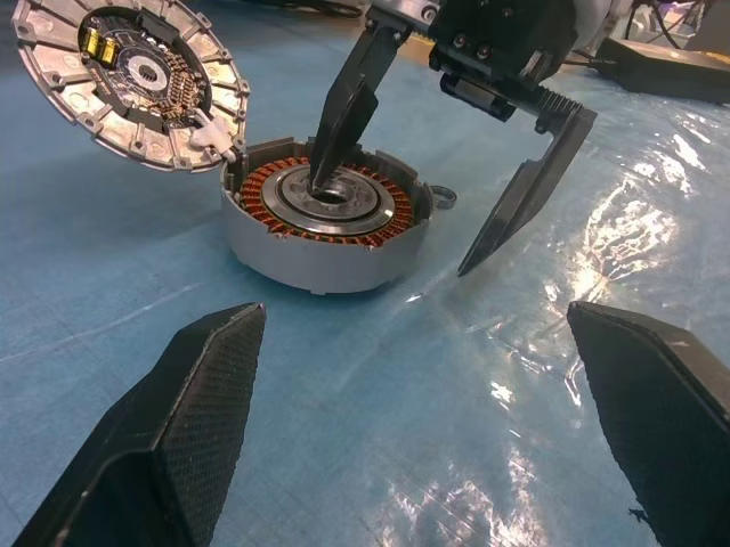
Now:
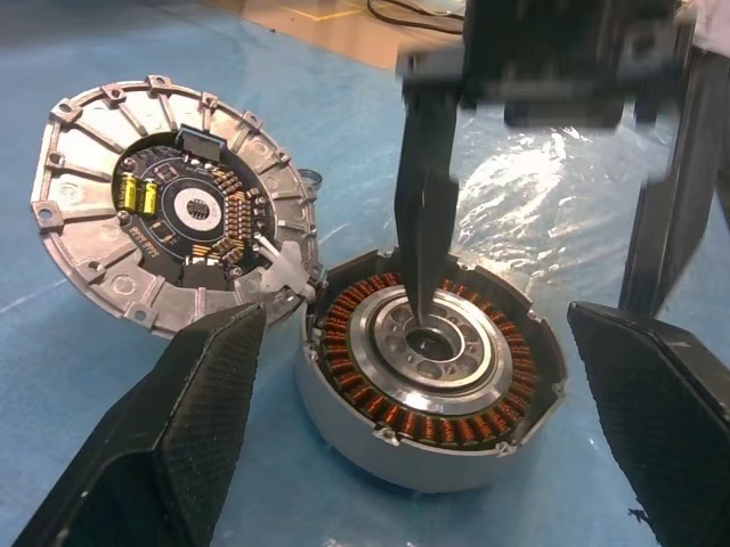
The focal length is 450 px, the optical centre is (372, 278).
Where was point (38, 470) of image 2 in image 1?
hidden
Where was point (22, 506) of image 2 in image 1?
hidden
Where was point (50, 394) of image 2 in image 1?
hidden
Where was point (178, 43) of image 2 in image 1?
[311, 63]
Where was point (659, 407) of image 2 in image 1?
on the gripper
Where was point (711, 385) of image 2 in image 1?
on the gripper
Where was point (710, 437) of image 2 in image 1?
on the gripper
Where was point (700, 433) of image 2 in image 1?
on the gripper
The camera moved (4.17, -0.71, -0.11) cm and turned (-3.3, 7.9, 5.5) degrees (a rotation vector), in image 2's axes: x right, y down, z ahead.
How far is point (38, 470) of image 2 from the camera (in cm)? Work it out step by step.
Same point in image 1: hidden, so can't triangulate
Depth by eye ≈ 12.7 cm
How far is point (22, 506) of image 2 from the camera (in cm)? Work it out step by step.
Same point in image 1: hidden, so can't triangulate
Depth by eye ≈ 12.0 cm
